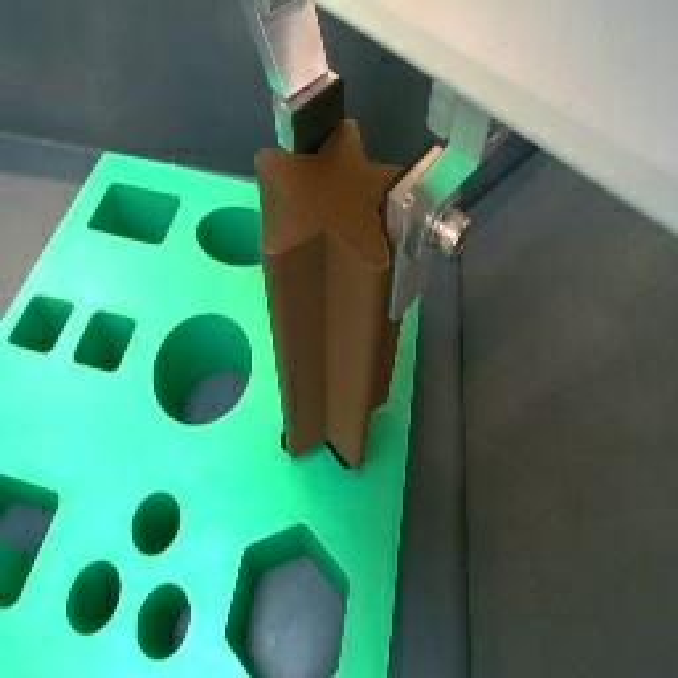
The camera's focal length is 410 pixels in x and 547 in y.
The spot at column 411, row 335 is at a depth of 9 in.
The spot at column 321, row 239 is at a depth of 5 in.
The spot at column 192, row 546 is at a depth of 7 in.
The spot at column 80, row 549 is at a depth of 7 in.
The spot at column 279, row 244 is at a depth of 5 in.
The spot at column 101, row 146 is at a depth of 15 in.
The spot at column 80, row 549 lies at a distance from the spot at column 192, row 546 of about 2 in.
